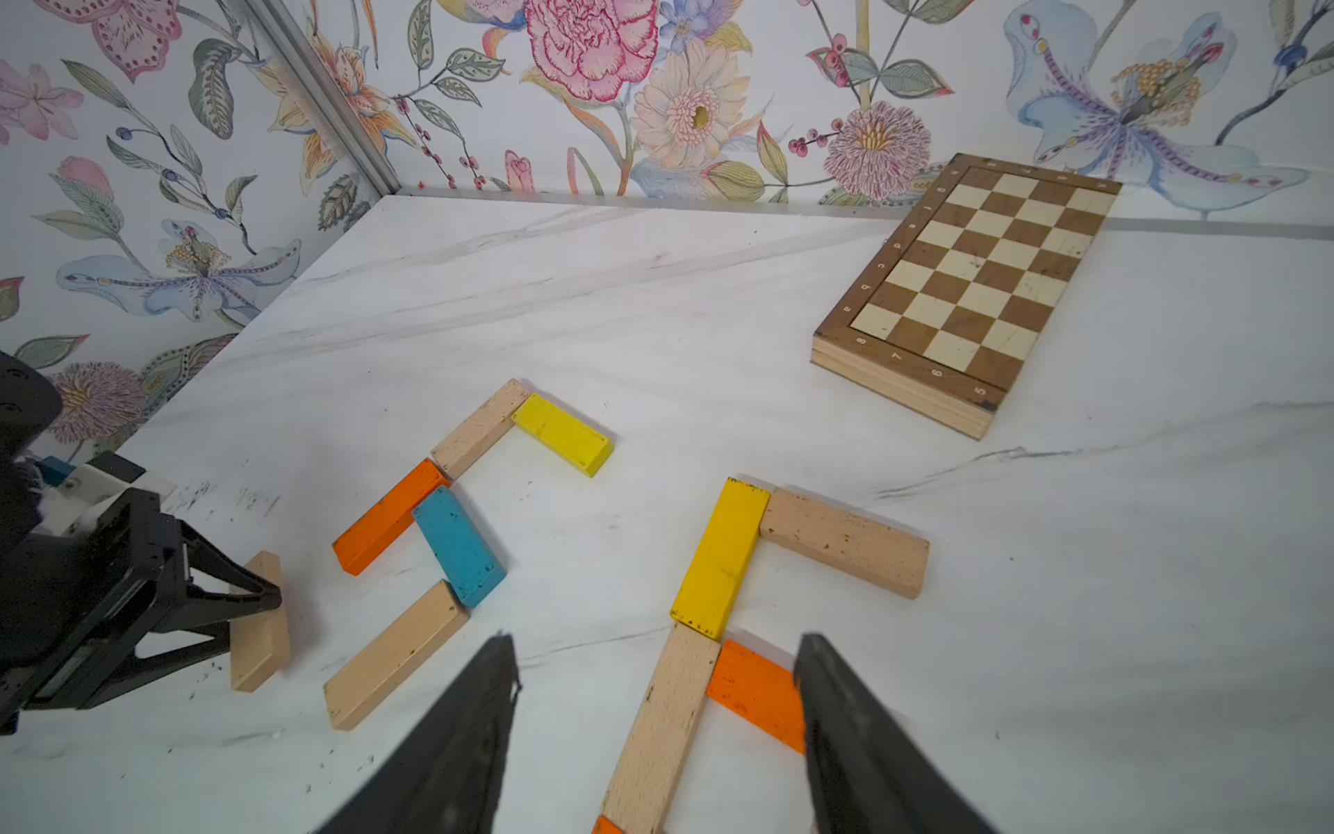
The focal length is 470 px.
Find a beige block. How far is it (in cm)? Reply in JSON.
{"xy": [873, 551], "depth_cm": 26.6}
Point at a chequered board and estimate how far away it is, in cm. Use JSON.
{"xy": [956, 293], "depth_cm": 33.4}
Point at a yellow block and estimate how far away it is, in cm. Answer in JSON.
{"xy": [715, 575], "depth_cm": 27.8}
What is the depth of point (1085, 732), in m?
0.216
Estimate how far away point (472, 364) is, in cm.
45.6
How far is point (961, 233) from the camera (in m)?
0.366
